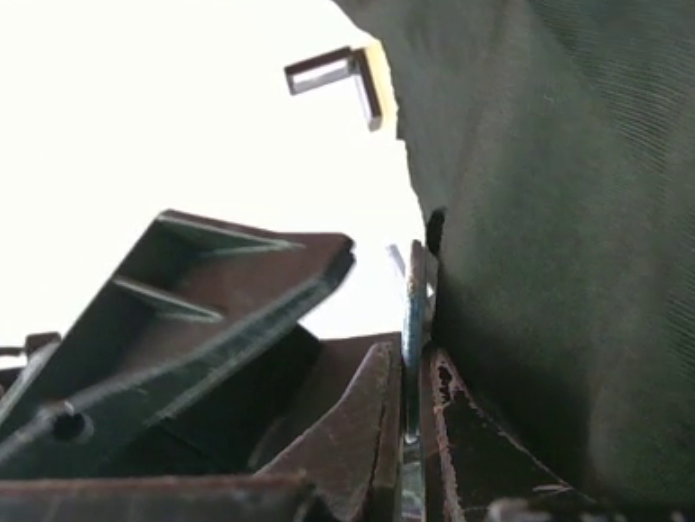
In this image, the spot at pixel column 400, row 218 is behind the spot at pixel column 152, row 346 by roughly 30 in.
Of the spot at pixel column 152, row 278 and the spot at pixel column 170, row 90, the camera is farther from the spot at pixel column 170, row 90.
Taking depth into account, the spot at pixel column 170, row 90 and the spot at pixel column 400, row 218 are 13 in apart.
